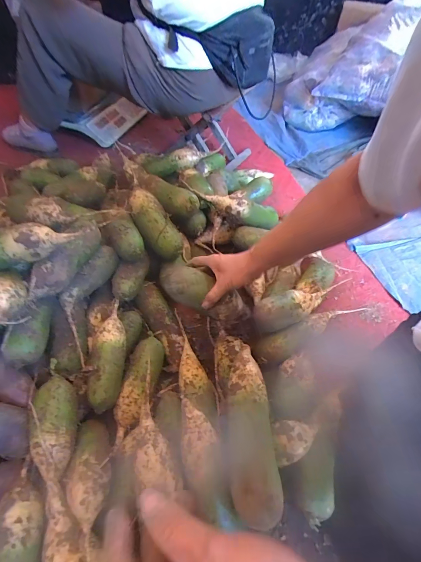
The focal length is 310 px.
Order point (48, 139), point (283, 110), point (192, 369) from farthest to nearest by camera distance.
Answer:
1. point (283, 110)
2. point (48, 139)
3. point (192, 369)

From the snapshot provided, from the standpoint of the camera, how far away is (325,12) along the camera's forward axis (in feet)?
5.544

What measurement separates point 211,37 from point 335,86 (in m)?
0.634

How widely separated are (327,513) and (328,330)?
1.059 feet

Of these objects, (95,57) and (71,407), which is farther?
(95,57)

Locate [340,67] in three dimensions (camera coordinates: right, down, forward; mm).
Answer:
(462, -758, 1091)

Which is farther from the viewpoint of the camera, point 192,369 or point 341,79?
point 341,79

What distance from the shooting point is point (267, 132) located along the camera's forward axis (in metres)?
1.234

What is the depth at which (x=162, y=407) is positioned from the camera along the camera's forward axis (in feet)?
1.752

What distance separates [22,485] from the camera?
1.409 feet

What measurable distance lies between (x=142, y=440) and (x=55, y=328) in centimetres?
26.9

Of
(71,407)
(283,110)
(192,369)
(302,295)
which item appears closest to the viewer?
(71,407)

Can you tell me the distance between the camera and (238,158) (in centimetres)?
110.9

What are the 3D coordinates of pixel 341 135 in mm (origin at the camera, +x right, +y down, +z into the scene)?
(538, -596, 1259)

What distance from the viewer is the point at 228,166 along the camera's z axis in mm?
1091

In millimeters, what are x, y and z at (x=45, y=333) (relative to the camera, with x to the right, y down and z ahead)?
(-279, 89, 520)

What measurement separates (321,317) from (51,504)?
55.9 cm

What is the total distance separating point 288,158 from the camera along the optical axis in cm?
113.8

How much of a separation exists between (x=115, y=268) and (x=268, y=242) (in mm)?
327

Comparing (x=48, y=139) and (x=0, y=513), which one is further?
(x=48, y=139)

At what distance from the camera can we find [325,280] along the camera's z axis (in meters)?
0.712

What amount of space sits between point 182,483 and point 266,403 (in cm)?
16.4

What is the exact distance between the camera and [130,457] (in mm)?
467
